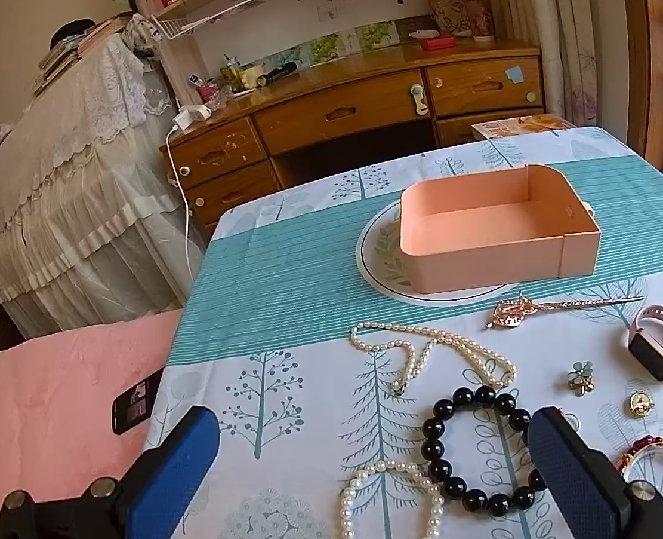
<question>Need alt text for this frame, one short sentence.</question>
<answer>A gripper faces a patterned tablecloth with jewelry and an open pink box, with a wooden desk behind.</answer>
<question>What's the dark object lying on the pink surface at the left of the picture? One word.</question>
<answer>Phone</answer>
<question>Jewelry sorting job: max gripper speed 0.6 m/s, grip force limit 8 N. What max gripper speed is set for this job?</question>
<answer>The max gripper speed is set to 0.6 m/s.</answer>
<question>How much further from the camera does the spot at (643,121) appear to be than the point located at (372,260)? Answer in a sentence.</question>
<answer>The spot at (643,121) sits deeper in the scene than the point located at (372,260), by 7.9 inches.</answer>
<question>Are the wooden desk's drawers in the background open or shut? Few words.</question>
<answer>They look shut.</answer>
